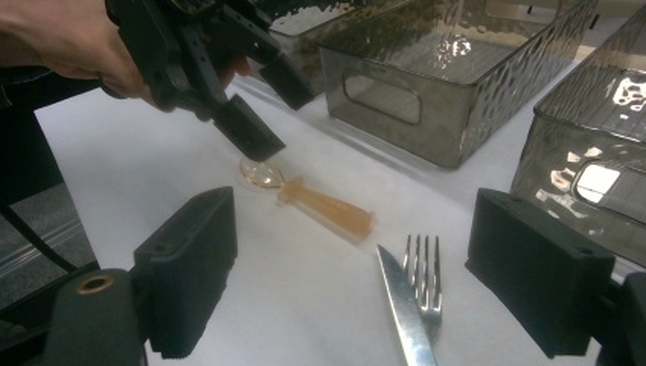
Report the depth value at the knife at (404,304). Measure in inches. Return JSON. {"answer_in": 7.5}
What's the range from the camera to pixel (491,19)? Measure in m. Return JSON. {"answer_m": 0.422}
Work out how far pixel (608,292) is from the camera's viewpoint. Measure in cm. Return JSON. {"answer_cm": 6.5}
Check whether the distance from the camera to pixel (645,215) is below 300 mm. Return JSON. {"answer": true}
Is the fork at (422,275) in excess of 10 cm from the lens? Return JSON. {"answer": true}
